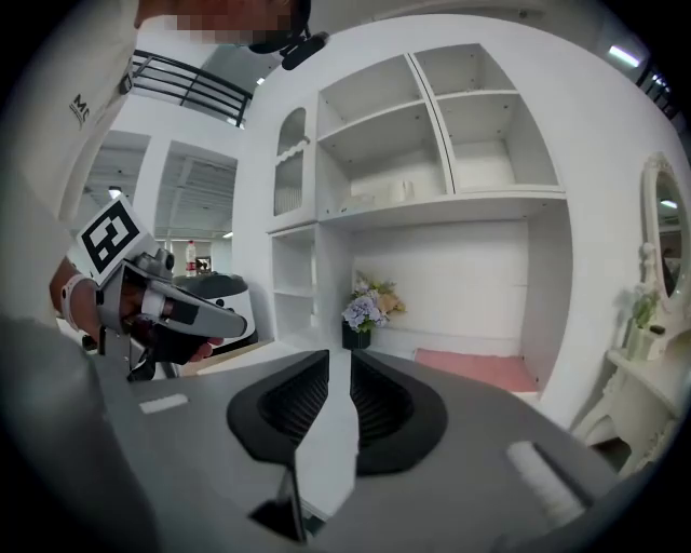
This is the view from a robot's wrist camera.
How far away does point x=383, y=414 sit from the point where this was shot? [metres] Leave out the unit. 0.070
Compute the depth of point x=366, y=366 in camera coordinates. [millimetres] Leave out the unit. 85
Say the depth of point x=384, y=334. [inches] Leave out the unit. 30.3
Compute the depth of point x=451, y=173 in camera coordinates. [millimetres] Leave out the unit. 394
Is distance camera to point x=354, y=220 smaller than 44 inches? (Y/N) Y
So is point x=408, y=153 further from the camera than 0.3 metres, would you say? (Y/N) Y
